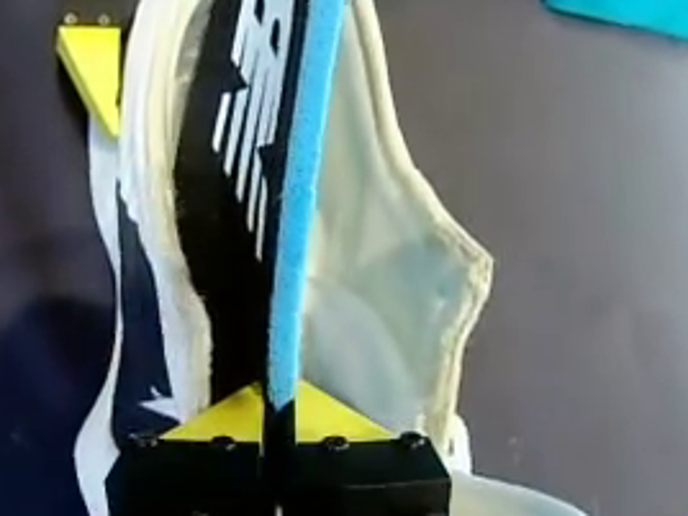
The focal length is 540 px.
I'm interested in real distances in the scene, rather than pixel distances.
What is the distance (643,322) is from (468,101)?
0.192 m

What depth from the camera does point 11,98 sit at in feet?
0.570

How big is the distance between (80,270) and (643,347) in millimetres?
332

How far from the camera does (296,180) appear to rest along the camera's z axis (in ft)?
0.306

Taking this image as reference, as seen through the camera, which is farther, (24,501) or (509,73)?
(509,73)

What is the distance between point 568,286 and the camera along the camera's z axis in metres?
0.291

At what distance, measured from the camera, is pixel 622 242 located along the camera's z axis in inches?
12.62

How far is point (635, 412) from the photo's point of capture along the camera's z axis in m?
0.311

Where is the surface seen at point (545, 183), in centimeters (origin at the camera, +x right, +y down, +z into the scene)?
(11.6, -3.9, 29.3)

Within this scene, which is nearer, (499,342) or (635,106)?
(499,342)

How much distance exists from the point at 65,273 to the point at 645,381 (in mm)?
344

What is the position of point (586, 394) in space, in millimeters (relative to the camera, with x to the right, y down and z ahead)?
(143, 83, 289)

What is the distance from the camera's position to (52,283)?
0.577ft

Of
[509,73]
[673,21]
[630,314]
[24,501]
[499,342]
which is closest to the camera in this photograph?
[24,501]

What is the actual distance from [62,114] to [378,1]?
6.62 inches

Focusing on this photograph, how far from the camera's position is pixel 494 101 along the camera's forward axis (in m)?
0.283

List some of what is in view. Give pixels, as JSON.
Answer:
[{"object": "shoe", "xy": [417, 288]}]

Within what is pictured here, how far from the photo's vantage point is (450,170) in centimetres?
26.2
